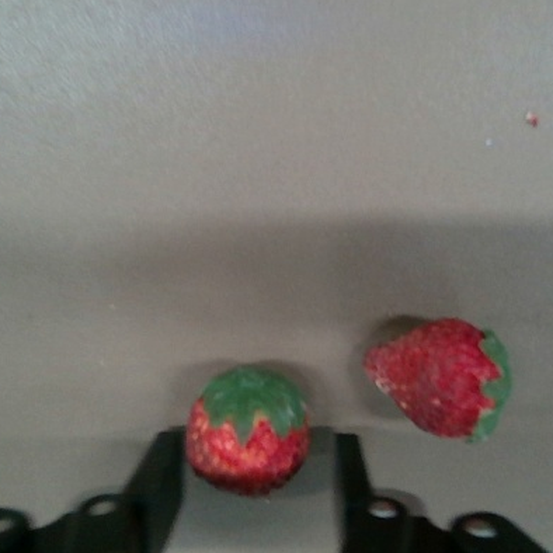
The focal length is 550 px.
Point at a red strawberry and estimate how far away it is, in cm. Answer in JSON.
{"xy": [444, 375], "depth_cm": 13.0}
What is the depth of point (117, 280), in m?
0.147
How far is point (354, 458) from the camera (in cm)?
14.1
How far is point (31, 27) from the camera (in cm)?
13.3
